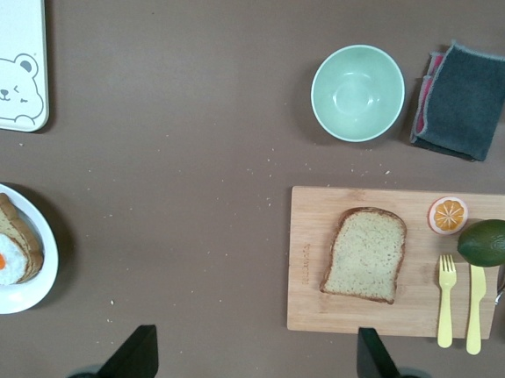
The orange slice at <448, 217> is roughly 0.056 m across.
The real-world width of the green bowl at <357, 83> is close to 0.120 m.
